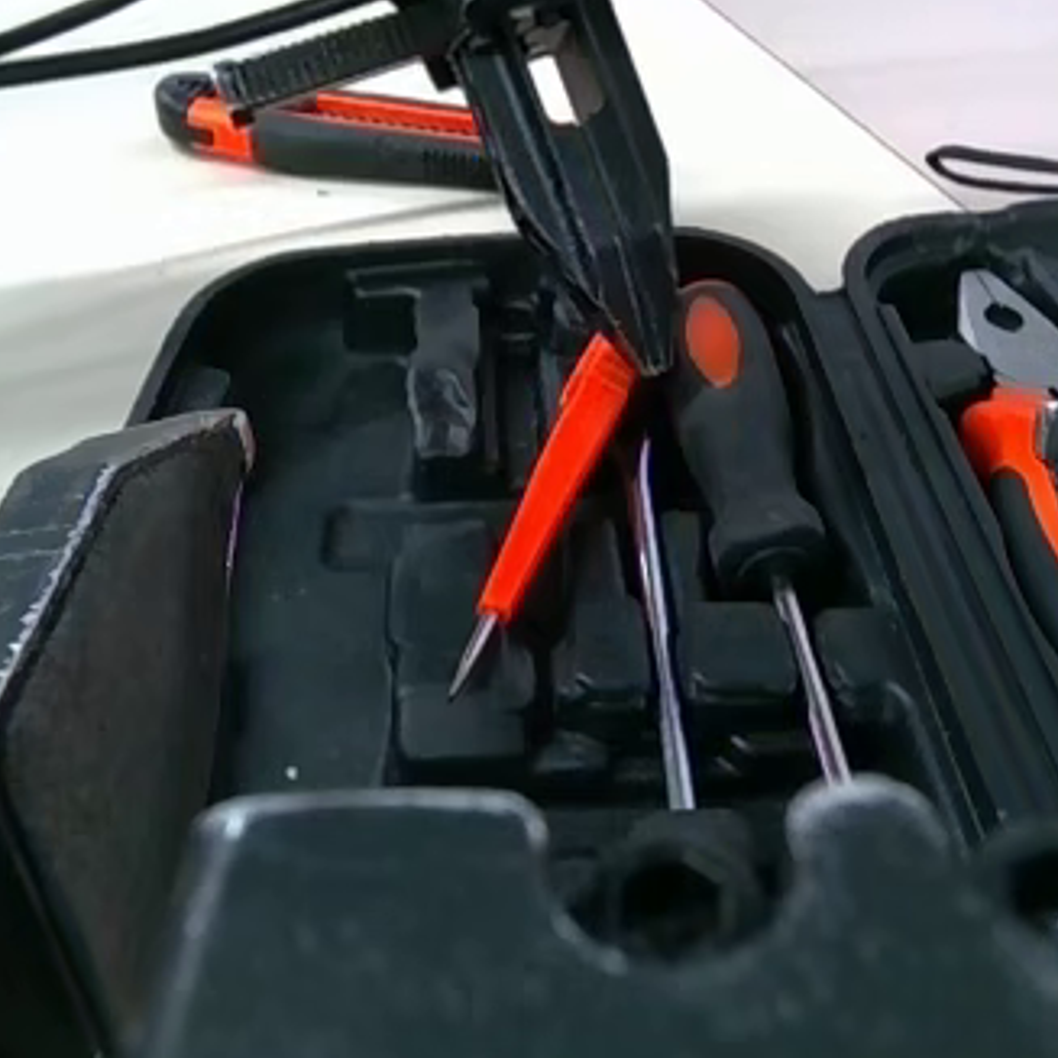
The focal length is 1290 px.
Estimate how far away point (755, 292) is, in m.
0.30
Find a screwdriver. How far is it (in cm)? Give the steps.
Location: (765, 535)
Edge pixels: (709, 548), (821, 518)
Size in the image = √((821 - 709)² + (548 - 518)²) = 116 px
Actual size ≈ 2.1 cm
Depth = focal length · actual size / size in the image = 1290 · 2.1 / 116 = 23.4 cm
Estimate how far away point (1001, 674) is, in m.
0.20
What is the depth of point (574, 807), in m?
0.20
